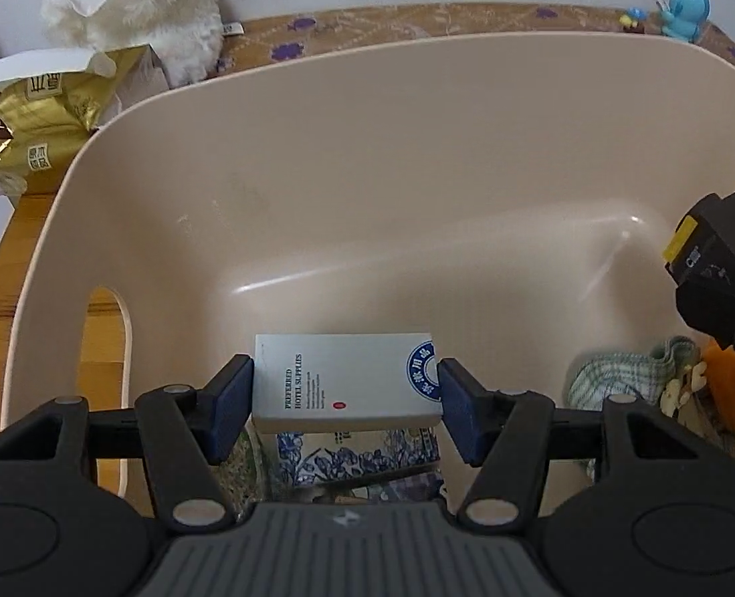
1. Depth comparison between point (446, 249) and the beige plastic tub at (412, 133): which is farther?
point (446, 249)
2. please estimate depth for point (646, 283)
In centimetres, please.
~25cm
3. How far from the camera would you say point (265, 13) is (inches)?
~17in
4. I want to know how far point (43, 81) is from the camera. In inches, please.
~11in
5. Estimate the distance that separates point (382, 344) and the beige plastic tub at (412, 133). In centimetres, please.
~10cm
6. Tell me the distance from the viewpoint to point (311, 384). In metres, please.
~0.15m
